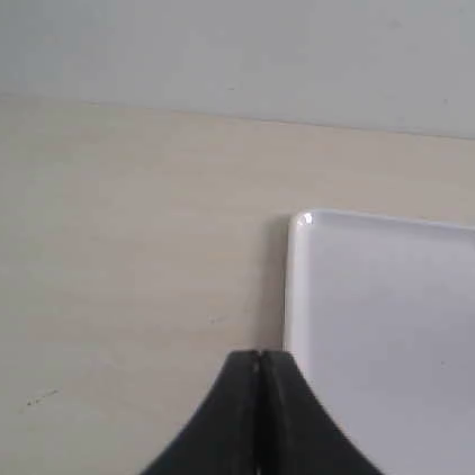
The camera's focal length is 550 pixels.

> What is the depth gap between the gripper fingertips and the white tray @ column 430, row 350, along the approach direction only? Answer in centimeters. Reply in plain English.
22.8 cm along the approach axis.
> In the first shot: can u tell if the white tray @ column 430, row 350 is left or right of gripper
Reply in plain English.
That's right.
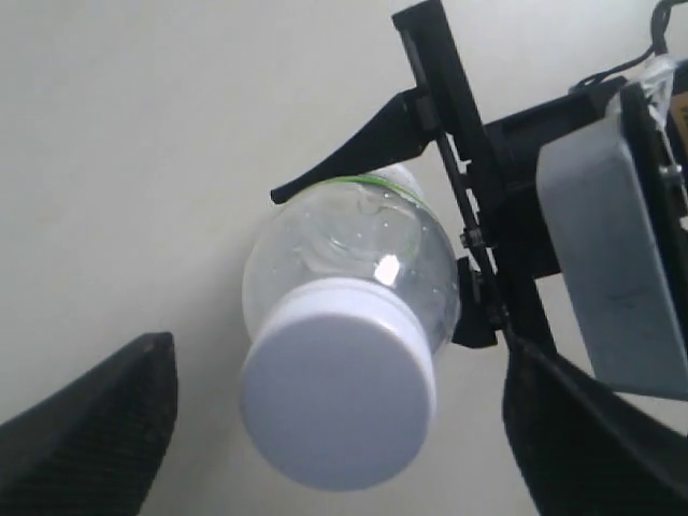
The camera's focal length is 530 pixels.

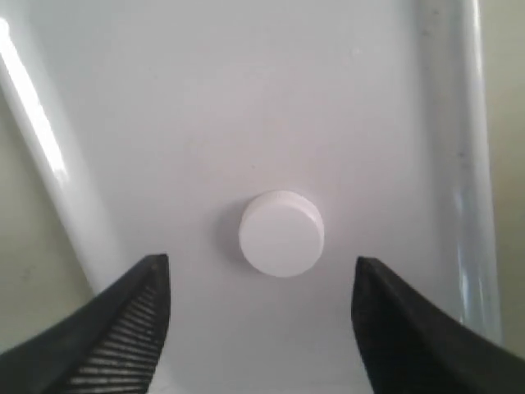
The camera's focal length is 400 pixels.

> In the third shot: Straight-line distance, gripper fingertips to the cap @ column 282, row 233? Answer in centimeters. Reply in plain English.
Roughly 6.3 cm.
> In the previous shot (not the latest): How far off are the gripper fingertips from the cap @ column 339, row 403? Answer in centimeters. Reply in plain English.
About 1.1 cm from the cap @ column 339, row 403.
